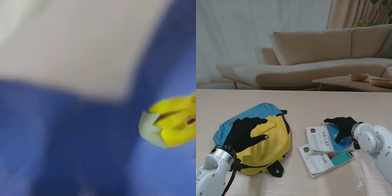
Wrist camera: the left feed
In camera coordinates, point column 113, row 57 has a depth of 9.0cm.
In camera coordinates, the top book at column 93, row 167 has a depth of 12.2cm.
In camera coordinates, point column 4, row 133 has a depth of 11.0cm.
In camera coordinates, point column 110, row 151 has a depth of 11.6cm.
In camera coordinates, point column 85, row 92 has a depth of 9.8cm.
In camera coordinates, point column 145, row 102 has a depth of 10.1cm.
